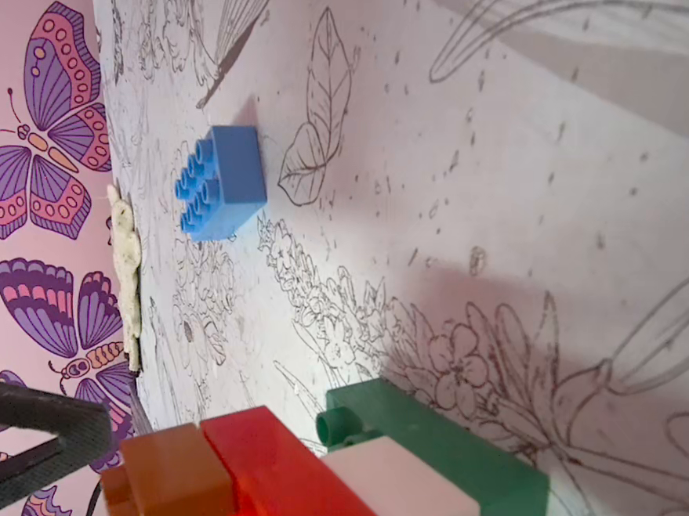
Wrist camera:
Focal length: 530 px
the spot at (337,319) depth value:
184 mm
the spot at (610,474) depth value:
96 mm
the spot at (568,276) depth value:
103 mm
